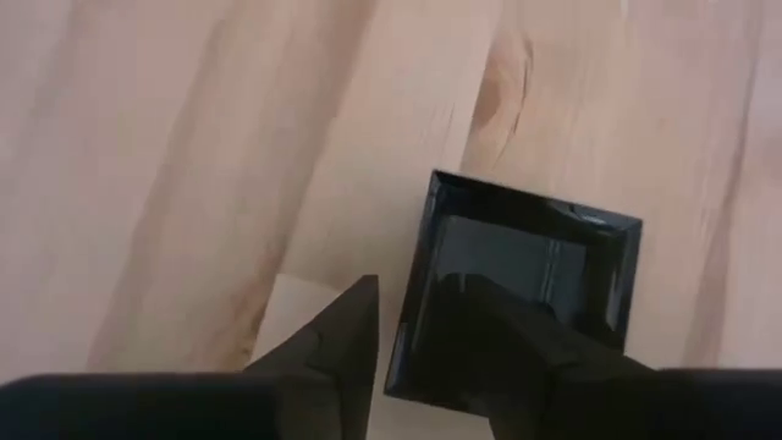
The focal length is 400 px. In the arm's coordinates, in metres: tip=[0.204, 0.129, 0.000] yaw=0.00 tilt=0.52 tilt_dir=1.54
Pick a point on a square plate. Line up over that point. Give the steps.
Square plate: pixel (526, 287)
Spot straight below the gripper: (426, 290)
Error right in the image ≈ 0.028 m
Error up in the image ≈ 0.001 m
Image right, in the arm's axes = (cos(yaw), sin(yaw)) = (cos(0.00), sin(0.00)) = (1.000, 0.000)
Image up, in the arm's axes = (-sin(yaw), cos(yaw)) = (0.000, 1.000)
Move = error right × image right + error up × image up = 0.028 × (1.000, 0.000) + 0.001 × (0.000, 1.000) = (0.028, 0.001) m
New position = tip + move = (0.204, 0.129) + (0.028, 0.001) = (0.232, 0.130) m
Length of the move = √(0.028² + 0.001²) = 0.028 m
Lined up before moving (within 0.02 m)? 0.028 ≥ 0.02, so no
